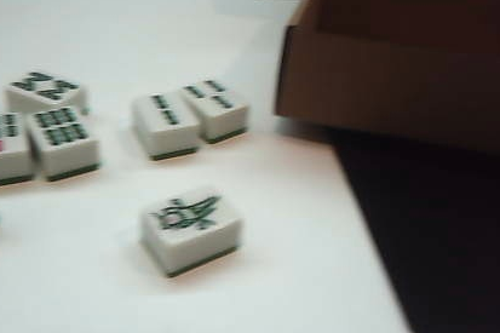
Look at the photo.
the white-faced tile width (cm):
4.9
